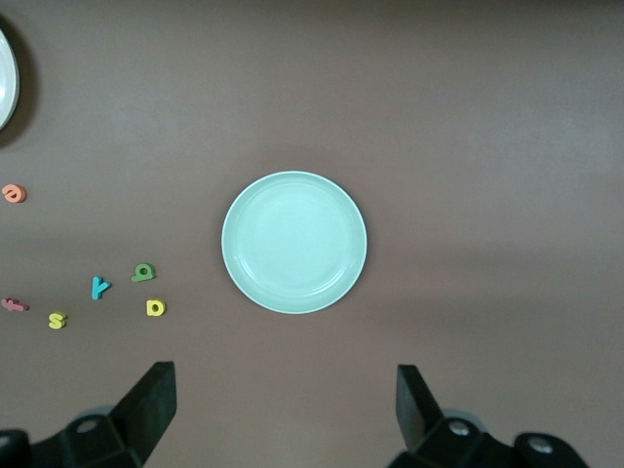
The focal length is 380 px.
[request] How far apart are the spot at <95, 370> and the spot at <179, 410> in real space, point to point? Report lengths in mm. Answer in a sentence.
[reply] The vector from the spot at <95, 370> to the spot at <179, 410> has a length of 145 mm.
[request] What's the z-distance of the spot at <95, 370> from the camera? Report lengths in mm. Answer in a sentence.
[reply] Seen from the camera, the spot at <95, 370> lies at a depth of 582 mm.
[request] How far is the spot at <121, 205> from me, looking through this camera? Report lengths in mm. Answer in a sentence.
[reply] The photo places the spot at <121, 205> at a depth of 537 mm.
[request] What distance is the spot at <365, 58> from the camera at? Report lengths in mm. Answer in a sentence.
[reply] In camera coordinates, the spot at <365, 58> has a depth of 496 mm.
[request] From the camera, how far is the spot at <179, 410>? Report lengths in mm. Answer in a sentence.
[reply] The photo places the spot at <179, 410> at a depth of 590 mm.
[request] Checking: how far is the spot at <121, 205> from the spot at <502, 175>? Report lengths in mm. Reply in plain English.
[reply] Straight-line distance, the spot at <121, 205> to the spot at <502, 175>: 538 mm.
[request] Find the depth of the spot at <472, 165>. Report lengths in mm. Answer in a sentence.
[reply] Relative to the camera, the spot at <472, 165> sits at a depth of 516 mm.
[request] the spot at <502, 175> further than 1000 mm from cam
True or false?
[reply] False.
